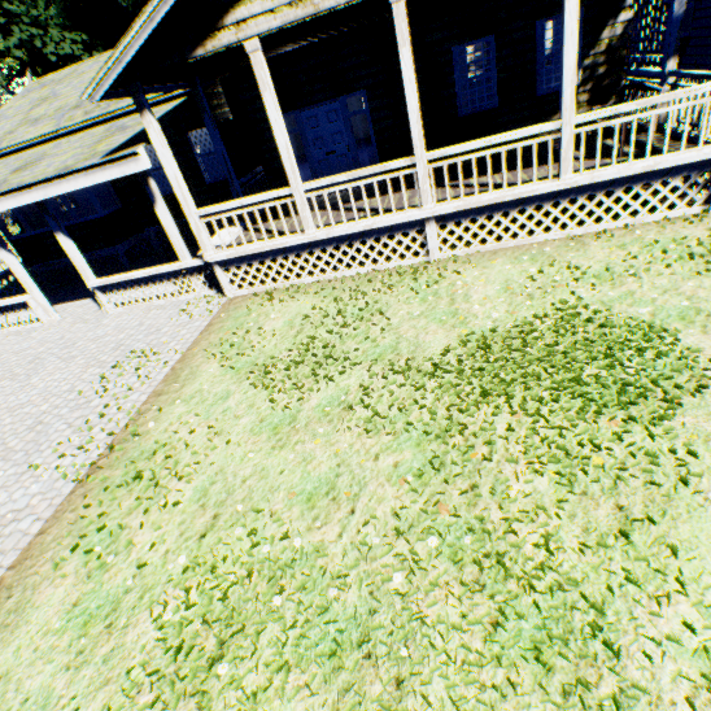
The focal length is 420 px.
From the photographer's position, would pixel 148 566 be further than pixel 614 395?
No

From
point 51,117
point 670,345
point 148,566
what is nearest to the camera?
point 148,566

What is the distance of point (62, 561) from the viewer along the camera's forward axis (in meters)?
4.59

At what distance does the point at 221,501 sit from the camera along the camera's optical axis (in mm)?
4763

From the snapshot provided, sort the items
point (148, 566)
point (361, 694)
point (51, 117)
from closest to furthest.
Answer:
point (361, 694) < point (148, 566) < point (51, 117)

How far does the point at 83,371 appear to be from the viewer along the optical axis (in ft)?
28.5

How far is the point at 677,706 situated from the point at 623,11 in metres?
13.4

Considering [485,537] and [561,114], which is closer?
[485,537]

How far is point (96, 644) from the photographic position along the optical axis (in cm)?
371

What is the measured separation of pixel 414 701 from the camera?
2.84 metres

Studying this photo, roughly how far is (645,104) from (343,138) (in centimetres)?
691

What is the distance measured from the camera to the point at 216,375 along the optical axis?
283 inches

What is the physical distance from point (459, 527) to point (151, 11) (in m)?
8.59

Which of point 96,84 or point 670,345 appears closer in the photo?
point 670,345

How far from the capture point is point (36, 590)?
4345 mm

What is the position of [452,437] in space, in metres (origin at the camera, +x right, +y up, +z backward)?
(1.10, -0.94, -4.71)

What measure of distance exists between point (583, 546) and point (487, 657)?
3.90ft

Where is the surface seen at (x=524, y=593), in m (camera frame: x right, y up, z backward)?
(1.32, -1.85, -3.23)

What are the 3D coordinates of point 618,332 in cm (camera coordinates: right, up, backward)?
(338, 29, -540)

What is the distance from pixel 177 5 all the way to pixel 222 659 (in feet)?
30.3

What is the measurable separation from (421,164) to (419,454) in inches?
225

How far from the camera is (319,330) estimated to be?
7618 mm

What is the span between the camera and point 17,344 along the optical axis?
11.2 meters
